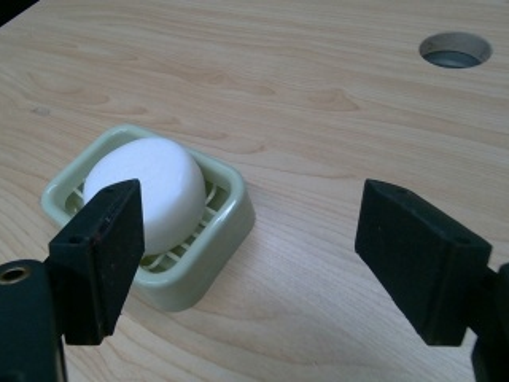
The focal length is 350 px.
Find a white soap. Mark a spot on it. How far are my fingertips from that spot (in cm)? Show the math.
Where the fingertips would meet: pixel (249, 211), depth ≈ 11.2 cm
White soap: pixel (151, 159), depth ≈ 19.0 cm
Forward = object depth − fingertip depth = 19.0 − 11.2 = 7.8 cm
Right of the fingertips ≈ -4.7 cm
Down from the fingertips ≈ -2.3 cm
Straight-line distance = √(forward² + right² + down²) = √(7.8² + (-4.7)² + (-2.3)²) = 9.4 cm
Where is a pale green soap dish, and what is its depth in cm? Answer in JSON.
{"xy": [177, 274], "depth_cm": 17.1}
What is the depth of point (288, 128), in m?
0.26
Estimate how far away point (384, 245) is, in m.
0.09
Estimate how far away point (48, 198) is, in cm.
22.0
